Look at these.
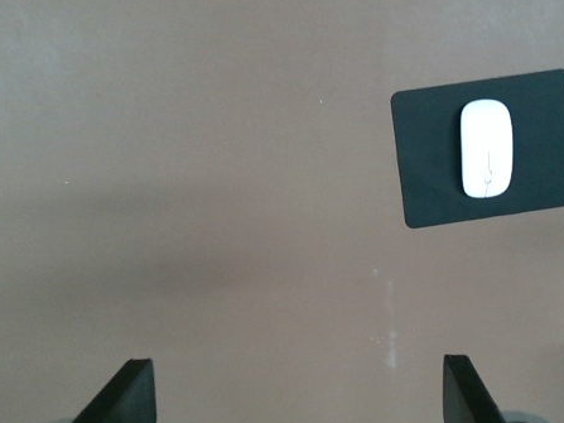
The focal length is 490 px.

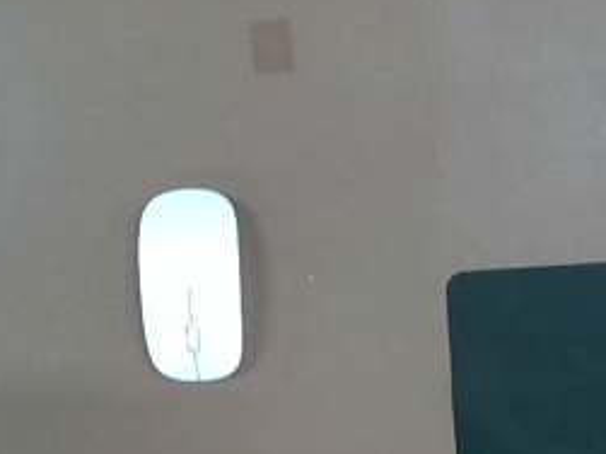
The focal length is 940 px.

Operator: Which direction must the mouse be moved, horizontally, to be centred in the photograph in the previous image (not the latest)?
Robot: left
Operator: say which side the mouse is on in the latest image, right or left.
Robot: left
